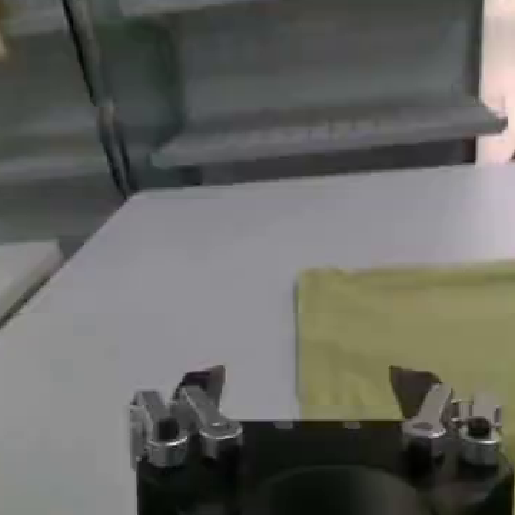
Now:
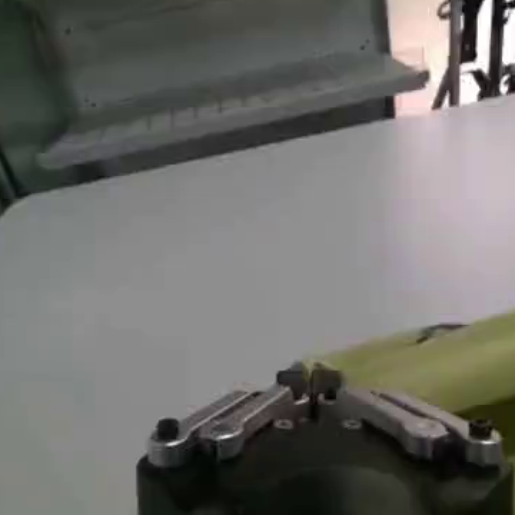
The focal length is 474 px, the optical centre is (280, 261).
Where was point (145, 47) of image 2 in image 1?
[254, 69]
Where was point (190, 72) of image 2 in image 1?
[290, 94]
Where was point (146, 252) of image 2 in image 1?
[227, 250]
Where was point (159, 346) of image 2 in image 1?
[226, 318]
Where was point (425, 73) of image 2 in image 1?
[504, 120]
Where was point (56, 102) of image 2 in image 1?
[173, 109]
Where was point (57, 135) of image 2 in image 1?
[170, 138]
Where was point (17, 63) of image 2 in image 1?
[148, 76]
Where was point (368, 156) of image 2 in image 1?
[417, 198]
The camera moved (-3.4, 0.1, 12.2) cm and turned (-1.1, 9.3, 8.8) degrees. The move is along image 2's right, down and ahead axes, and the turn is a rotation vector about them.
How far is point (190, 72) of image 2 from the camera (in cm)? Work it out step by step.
In image 1: (290, 94)
Lens distortion: small
Without the rotation = (290, 94) rotated by (1.1, -9.3, -8.8) degrees = (186, 88)
Shift in y = 88 - 72 = 16 px
Pixels from centre = 88 - 261 = -173 px
Depth = (focal length * move down - pixels from centre * move ahead) / shift = (474 * 0.1 - (-173) * 12.2) / 16 = (47.4 - (-2110.6)) / 16 = 2158 / 16 = 134.9 cm
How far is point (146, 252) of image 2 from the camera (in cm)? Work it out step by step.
In image 1: (227, 250)
Lens distortion: small
Without the rotation = (227, 250) rotated by (1.1, -9.3, -8.8) degrees = (145, 255)
Shift in y = 255 - 252 = 3 px, too small to triangulate
Depth ~ 43.1 cm
